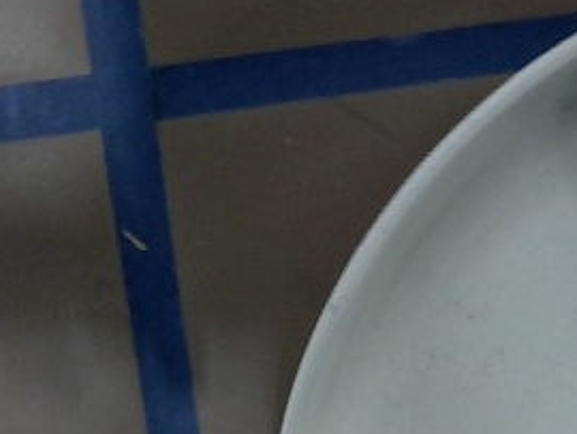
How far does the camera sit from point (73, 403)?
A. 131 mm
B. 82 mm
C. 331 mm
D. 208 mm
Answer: D
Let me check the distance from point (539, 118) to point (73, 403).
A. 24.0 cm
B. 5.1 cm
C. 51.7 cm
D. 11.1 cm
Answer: D
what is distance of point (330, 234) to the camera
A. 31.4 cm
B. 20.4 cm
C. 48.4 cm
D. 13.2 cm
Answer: B
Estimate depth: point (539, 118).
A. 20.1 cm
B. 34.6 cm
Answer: A
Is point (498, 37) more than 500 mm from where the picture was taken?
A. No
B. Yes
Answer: A
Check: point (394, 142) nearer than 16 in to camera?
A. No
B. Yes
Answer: B
